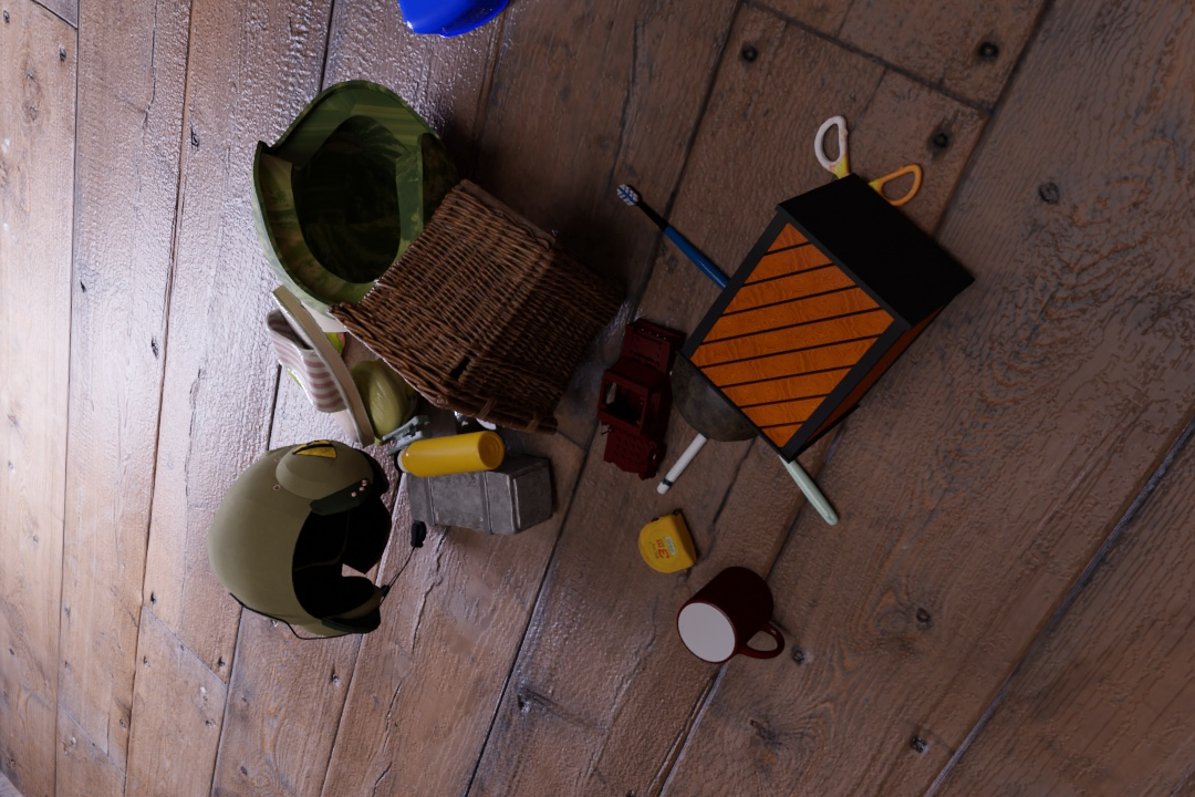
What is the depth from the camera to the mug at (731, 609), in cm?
106.6
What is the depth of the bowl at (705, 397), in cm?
99.7
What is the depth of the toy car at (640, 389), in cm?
106.9
